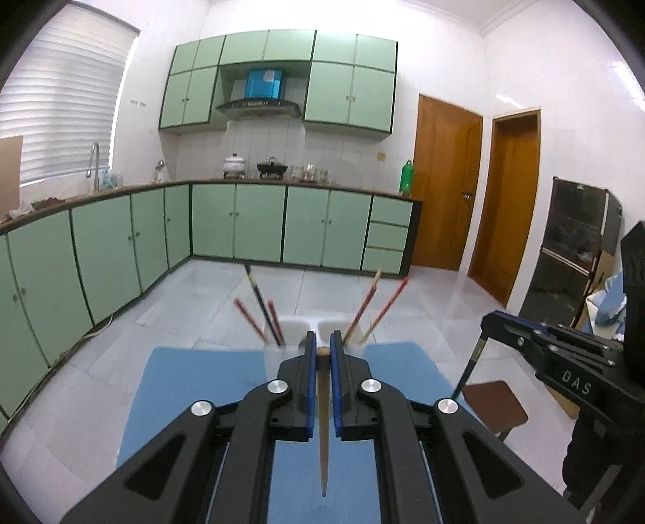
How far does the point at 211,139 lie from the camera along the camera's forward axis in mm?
2224

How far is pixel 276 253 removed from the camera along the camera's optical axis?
218.4 cm

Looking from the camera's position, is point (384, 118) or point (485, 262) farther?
point (485, 262)

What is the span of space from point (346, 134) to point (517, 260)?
6.856 ft

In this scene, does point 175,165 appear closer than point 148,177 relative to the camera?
No

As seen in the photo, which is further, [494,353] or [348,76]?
[348,76]

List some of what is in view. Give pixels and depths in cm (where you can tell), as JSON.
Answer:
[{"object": "blue cloth", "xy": [193, 387], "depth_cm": 34.5}, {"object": "wooden chopstick", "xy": [323, 419]}, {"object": "dark cabinet", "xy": [576, 250]}]

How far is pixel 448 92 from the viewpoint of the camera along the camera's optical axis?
1935 mm

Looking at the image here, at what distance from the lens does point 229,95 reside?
1.972 metres

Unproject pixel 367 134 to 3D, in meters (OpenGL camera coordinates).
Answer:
(0.433, 1.324, -2.063)

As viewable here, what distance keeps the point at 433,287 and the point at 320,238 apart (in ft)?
3.816

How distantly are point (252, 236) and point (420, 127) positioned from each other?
81.34 inches

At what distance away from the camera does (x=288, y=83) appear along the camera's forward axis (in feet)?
6.540

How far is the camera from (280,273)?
83.42 inches

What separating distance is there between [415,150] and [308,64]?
140.1 centimetres

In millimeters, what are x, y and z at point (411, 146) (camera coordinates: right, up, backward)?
(950, 1345, -2231)

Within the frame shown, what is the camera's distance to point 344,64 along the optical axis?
62.23 inches

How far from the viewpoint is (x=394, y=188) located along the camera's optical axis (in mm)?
2422
